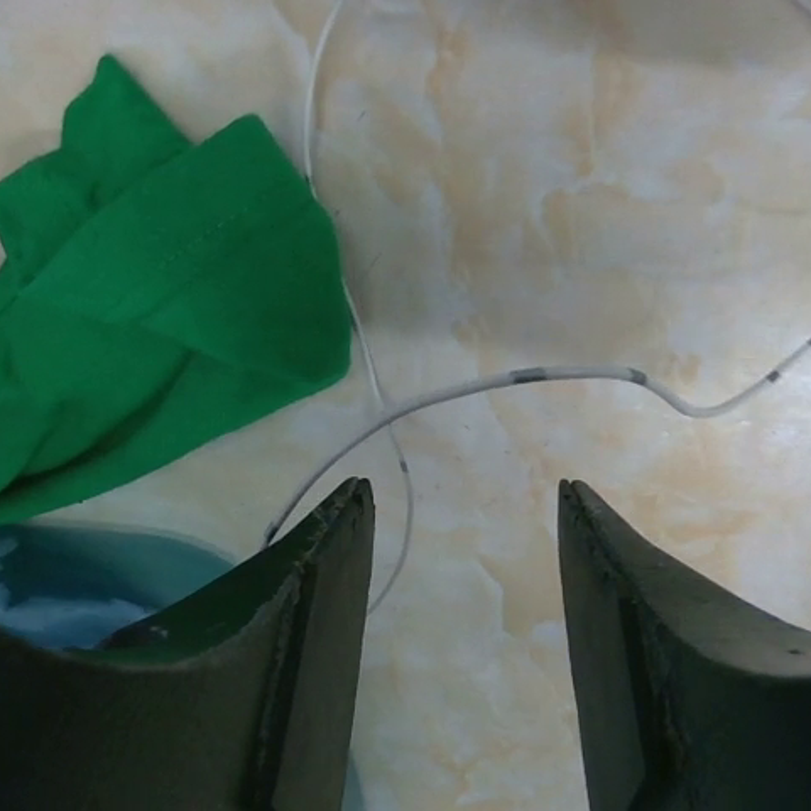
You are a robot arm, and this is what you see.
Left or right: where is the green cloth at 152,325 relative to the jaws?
left
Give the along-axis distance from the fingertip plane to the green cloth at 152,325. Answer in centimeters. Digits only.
3.1
